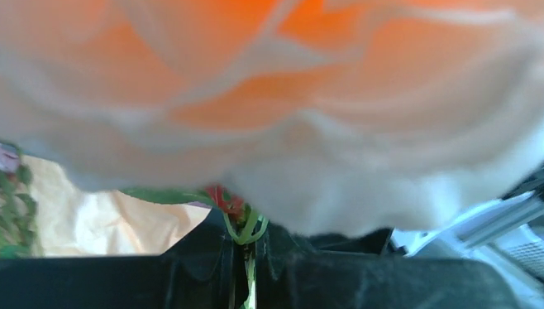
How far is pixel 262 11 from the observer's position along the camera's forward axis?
7.0 cm

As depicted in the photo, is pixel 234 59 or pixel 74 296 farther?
pixel 234 59

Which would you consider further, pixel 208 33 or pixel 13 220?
pixel 13 220

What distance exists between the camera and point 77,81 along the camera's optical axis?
70mm

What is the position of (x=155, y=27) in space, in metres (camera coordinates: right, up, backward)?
(-0.023, 0.025, -0.069)

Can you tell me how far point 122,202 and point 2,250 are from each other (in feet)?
0.52

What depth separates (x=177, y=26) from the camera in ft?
0.23

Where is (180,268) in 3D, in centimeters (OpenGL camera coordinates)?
(-1.1, -1.3, -4.1)

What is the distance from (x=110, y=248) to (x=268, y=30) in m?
0.51

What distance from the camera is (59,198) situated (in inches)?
19.96

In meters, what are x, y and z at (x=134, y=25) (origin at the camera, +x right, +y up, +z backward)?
(-0.027, 0.026, -0.069)

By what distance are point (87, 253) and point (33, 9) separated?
0.49m

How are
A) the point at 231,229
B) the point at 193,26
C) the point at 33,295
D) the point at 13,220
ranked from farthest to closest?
the point at 13,220 → the point at 231,229 → the point at 193,26 → the point at 33,295

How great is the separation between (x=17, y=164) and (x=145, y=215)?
7.83 inches

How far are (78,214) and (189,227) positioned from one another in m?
0.16

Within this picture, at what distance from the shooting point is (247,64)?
0.232 feet

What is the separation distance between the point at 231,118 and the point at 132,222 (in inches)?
19.73

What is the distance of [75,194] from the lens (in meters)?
0.51

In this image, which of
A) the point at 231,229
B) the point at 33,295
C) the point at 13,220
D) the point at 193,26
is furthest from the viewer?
the point at 13,220

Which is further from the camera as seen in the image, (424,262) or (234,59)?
(234,59)

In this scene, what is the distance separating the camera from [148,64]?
0.07 m

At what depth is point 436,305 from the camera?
0.03m

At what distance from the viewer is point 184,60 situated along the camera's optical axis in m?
0.07
